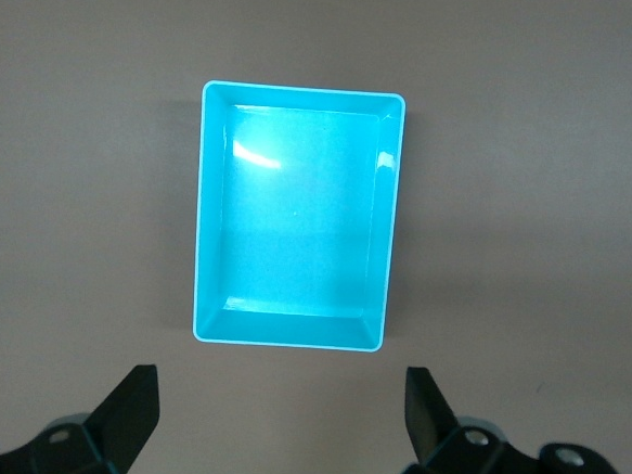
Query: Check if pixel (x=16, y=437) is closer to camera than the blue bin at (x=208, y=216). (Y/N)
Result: N
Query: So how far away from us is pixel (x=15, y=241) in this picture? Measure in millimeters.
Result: 603
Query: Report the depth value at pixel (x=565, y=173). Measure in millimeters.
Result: 621
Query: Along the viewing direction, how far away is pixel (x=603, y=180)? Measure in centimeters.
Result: 62.4
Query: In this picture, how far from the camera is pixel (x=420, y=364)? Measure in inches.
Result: 25.8
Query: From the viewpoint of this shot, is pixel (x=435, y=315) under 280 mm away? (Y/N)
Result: N
